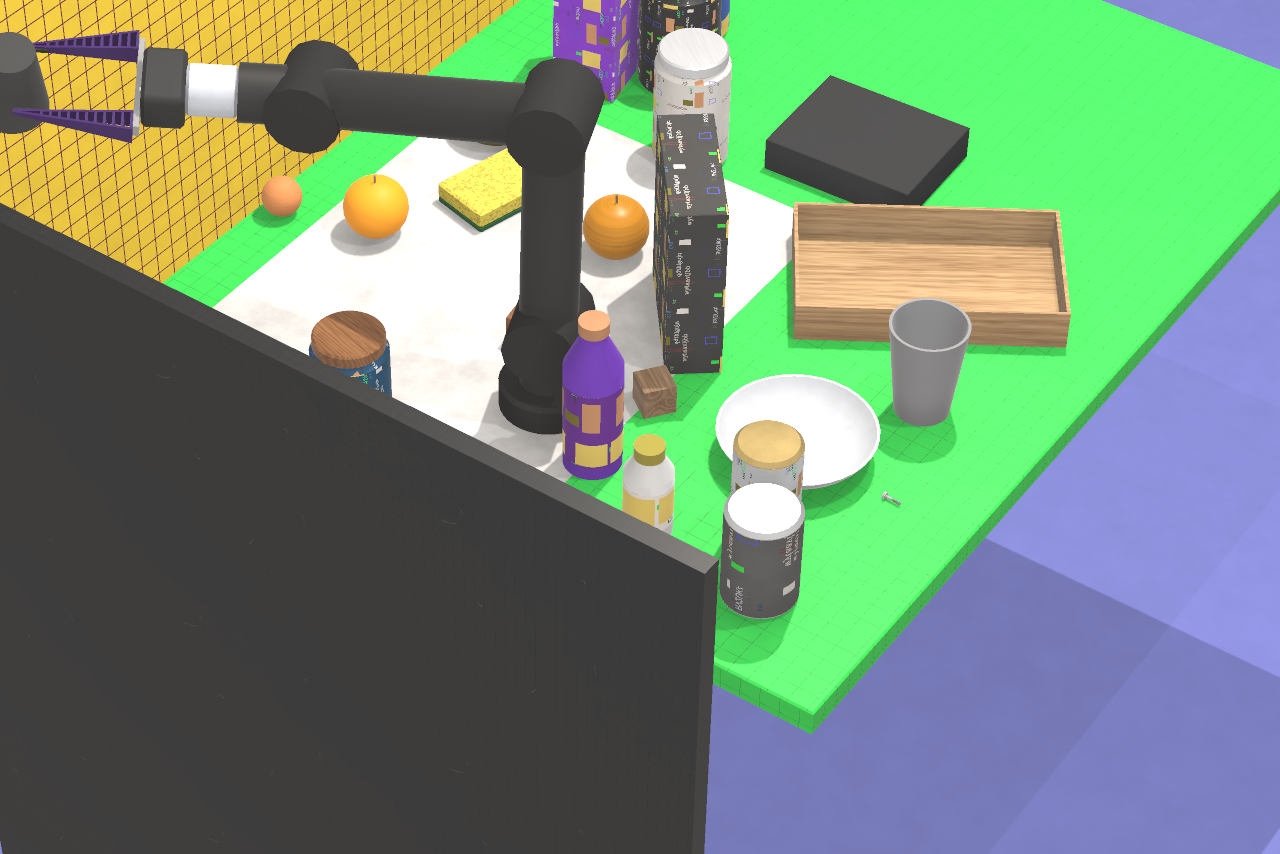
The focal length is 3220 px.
| distance from the block at (654, 391) to the sponge at (485, 191) (m) | 0.4 |
| pixel (194, 254) range from camera (m) | 3.7 |
| the sponge at (485, 191) depth (m) | 3.4 |
| estimated depth of the tray at (929, 261) (m) | 3.3 |
| distance from pixel (670, 102) to the bottle at (649, 483) (m) | 0.6 |
| range to the block at (654, 391) (m) | 3.1 |
| more remote of pixel (874, 724) and the bottle at (649, 483) | pixel (874, 724) |
